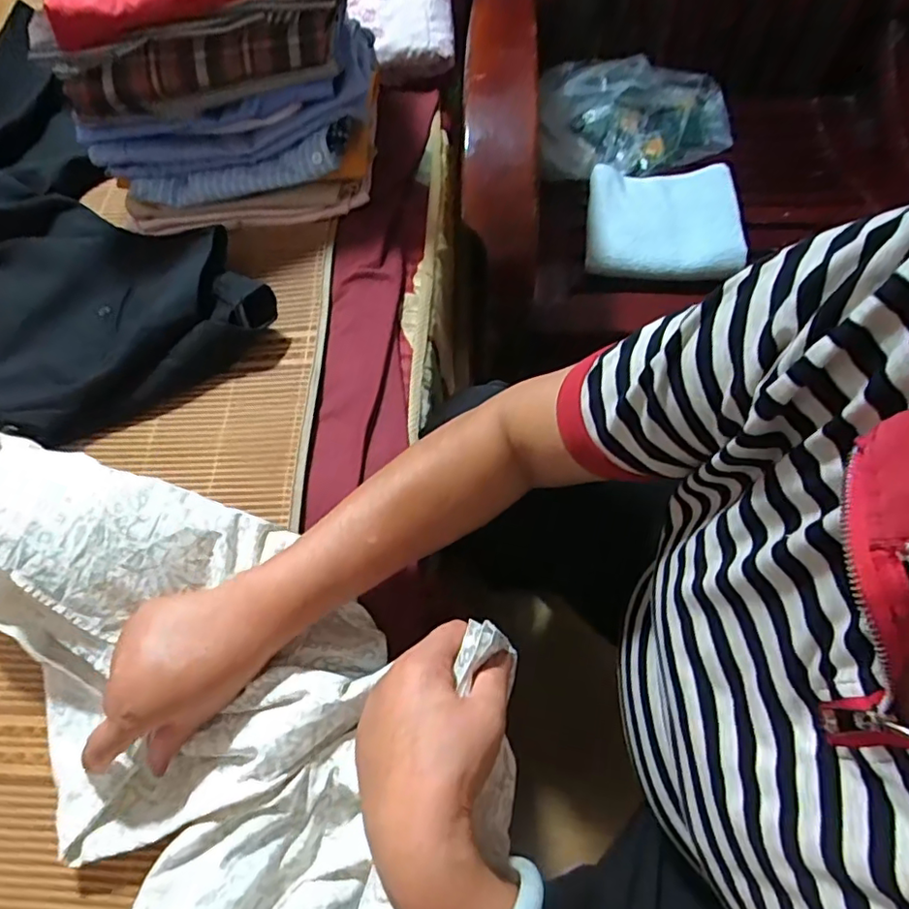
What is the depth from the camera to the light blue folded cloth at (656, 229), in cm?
71.2
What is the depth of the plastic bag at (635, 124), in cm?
82.2
